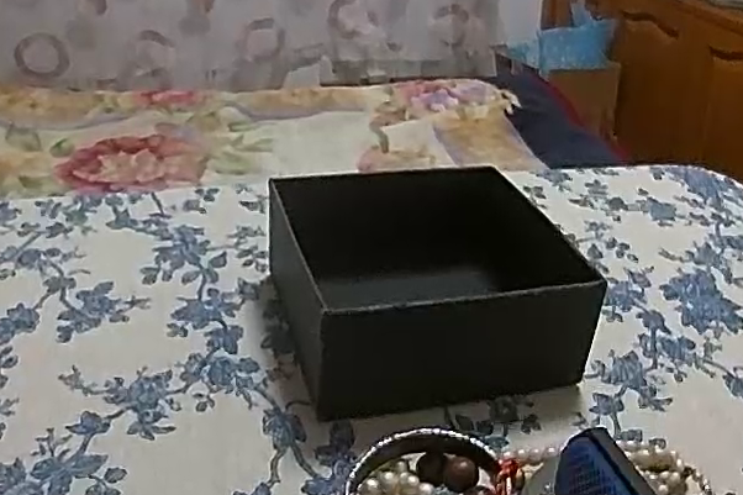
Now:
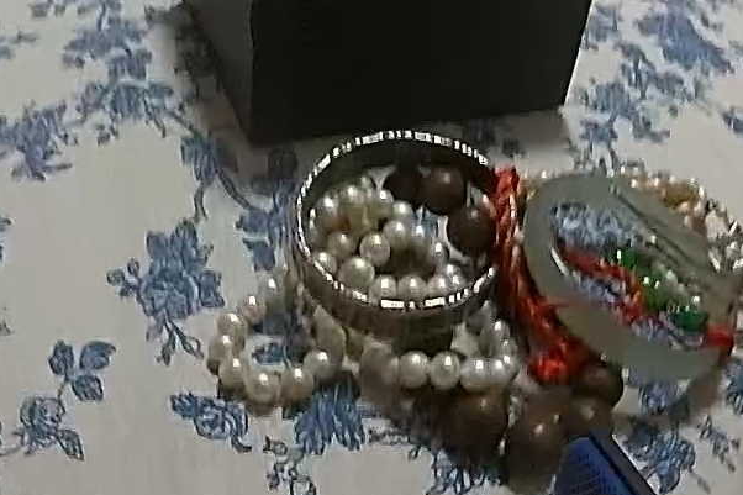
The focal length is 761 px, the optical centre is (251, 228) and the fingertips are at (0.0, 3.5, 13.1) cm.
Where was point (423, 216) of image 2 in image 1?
[443, 493]
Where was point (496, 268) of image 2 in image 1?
out of view
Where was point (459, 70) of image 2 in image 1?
[492, 360]
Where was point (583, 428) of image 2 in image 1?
out of view
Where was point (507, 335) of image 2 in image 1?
out of view
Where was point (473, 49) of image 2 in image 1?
[502, 344]
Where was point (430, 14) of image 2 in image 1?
[466, 326]
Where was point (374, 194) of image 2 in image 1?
[405, 477]
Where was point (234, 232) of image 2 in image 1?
out of view
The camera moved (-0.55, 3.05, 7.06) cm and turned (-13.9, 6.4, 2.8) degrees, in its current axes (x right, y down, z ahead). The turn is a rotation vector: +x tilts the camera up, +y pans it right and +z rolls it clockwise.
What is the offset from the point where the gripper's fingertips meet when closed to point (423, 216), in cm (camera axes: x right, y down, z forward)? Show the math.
Match in image 1: (443, 493)
Lens distortion: too large to triangulate
Depth by eye ~ 20.4 cm
Right of the camera = (x - centre x) * depth / focal length = (423 - 251) * 20.4 / 761 = 4.6 cm
Down from the camera = (y - centre y) * depth / focal length = (216 - 228) * 20.4 / 761 = -0.3 cm
From the fingertips = (right, down, depth) - fingertips = (4.6, -0.3, 20.4) - (0.0, 3.5, 13.1) = (4.6, -3.8, 7.3) cm
Between the fingers? no
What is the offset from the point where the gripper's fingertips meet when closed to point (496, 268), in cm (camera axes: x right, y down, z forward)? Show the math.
Match in image 1: out of view, so can't triangulate
Depth by eye ~ 17.6 cm
Right of the camera ~ 5.9 cm
Down from the camera ~ 1.0 cm
From the fingertips = (right, down, depth) - fingertips = (5.9, 1.0, 17.6) - (0.0, 3.5, 13.1) = (5.9, -2.5, 4.5) cm
Between the fingers? no
